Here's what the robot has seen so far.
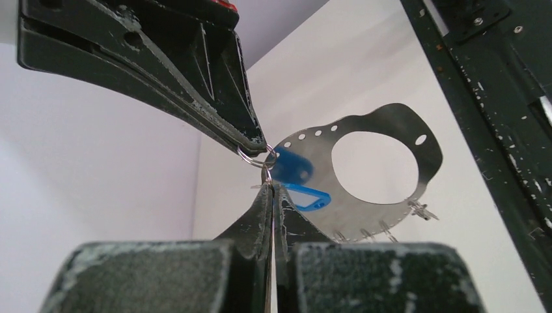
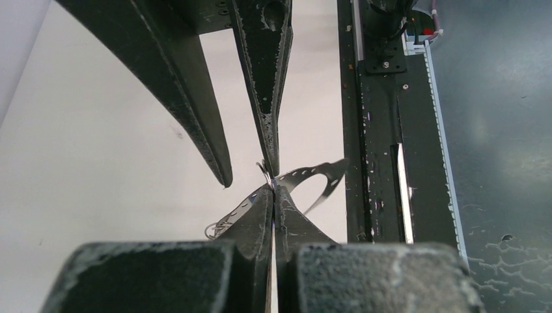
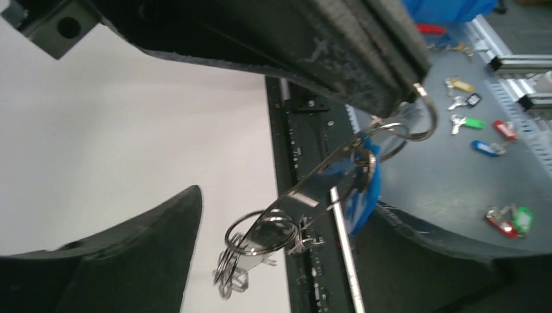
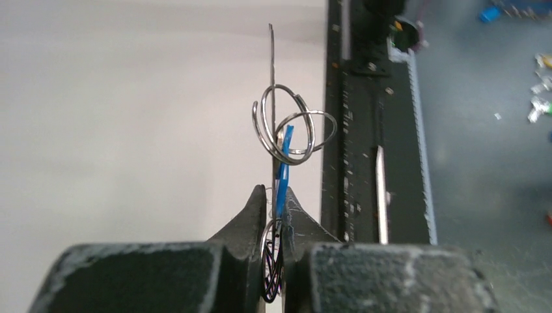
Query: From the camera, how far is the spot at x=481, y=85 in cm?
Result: The depth is 48.8 centimetres.
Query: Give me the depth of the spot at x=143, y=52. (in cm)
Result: It's about 49.2 centimetres away.
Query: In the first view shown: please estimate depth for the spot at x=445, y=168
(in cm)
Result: 39.0 centimetres.
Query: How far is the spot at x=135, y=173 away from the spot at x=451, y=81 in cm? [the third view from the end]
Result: I get 58.3 centimetres.
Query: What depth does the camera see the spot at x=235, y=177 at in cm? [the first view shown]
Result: Estimated at 74.3 centimetres.
